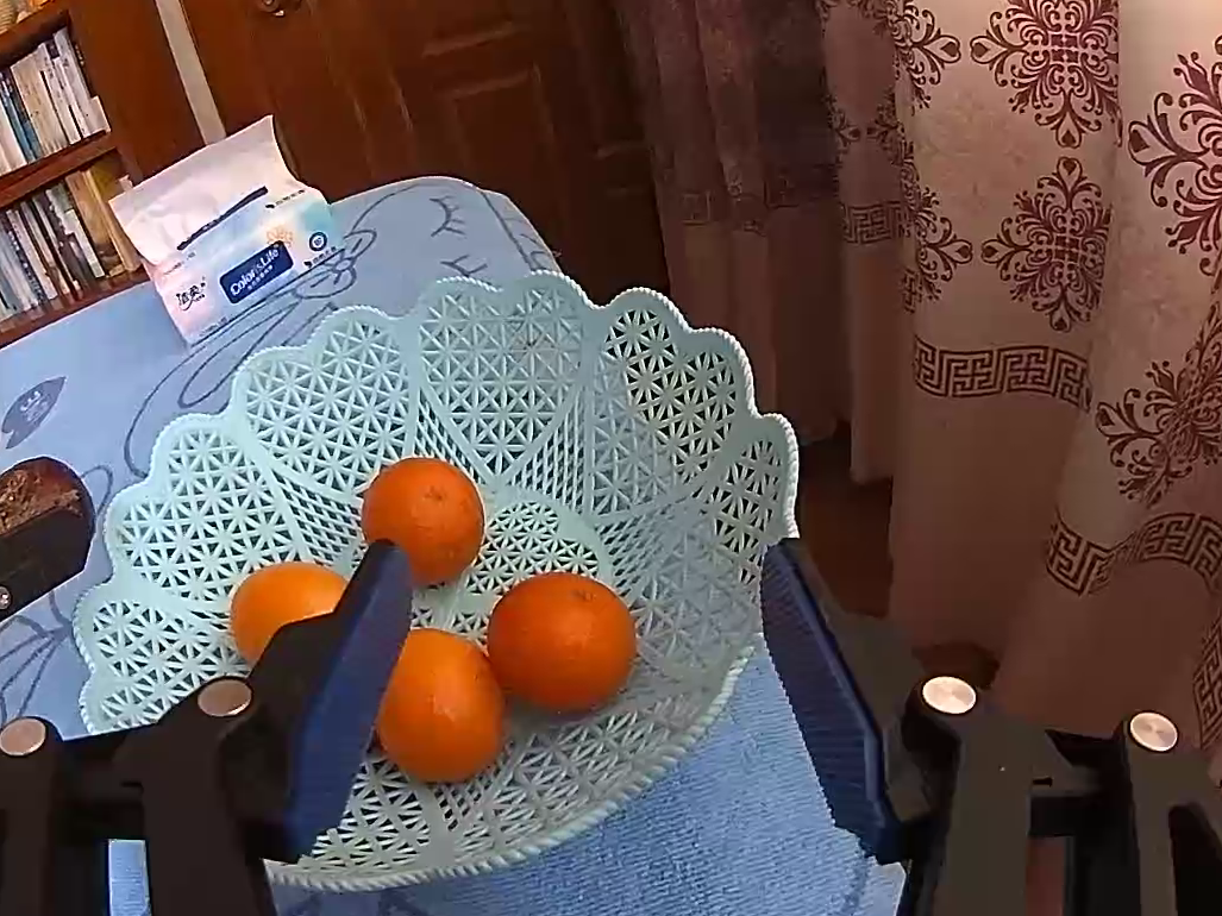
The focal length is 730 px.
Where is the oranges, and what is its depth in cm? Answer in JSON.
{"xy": [562, 639], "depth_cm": 16.8}
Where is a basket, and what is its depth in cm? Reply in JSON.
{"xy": [540, 352], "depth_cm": 26.6}
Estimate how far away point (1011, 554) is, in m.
0.644
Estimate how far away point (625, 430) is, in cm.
24.4
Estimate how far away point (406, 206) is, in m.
0.491
